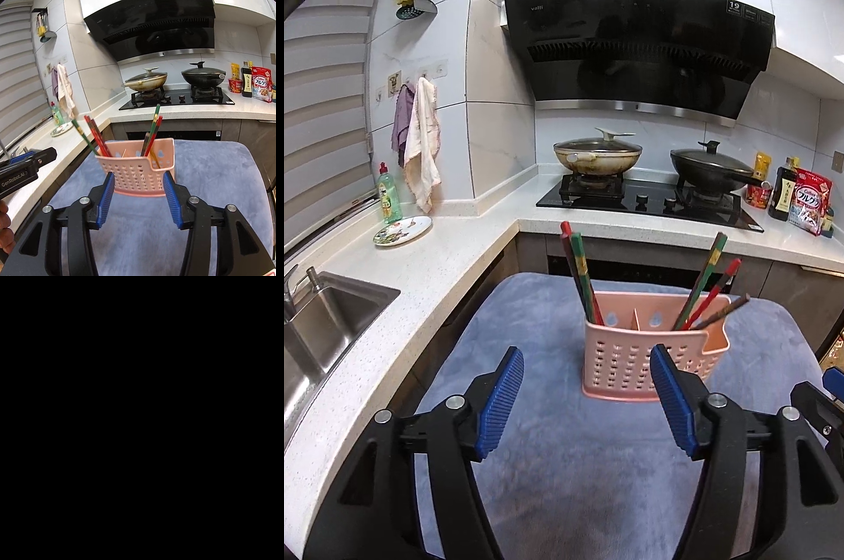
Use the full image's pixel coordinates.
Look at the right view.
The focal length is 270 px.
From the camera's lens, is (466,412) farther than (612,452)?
No

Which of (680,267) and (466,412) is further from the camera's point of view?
(680,267)

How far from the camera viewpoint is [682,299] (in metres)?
0.300

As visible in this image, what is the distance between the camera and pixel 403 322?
389mm

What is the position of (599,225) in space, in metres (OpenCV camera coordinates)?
(0.094, -0.146, 0.691)

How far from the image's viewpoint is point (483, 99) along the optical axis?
64.7cm

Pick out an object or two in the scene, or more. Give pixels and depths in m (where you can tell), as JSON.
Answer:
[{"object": "blue-grey cloth", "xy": [540, 327], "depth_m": 0.460}, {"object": "patterned plate", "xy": [401, 231], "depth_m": 0.690}, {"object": "green soap bottle", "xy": [390, 196], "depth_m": 0.745}, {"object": "steel sink", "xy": [296, 345]}, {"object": "gas hob", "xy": [649, 202], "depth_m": 0.826}, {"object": "L-shaped white counter", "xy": [447, 255], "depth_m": 0.575}]

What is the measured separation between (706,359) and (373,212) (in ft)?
3.503

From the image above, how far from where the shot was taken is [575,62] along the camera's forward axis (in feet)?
2.496

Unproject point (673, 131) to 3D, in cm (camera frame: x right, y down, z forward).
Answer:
(47.2, -66.0, 96.7)

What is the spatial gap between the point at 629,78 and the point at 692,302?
0.950 m

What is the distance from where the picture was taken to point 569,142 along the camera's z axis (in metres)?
0.854

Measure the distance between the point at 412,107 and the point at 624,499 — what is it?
0.977 m

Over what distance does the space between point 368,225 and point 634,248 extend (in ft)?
3.010

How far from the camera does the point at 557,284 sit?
1.853 feet

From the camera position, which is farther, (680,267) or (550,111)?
(550,111)

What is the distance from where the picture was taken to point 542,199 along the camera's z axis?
0.850m

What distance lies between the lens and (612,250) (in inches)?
28.96
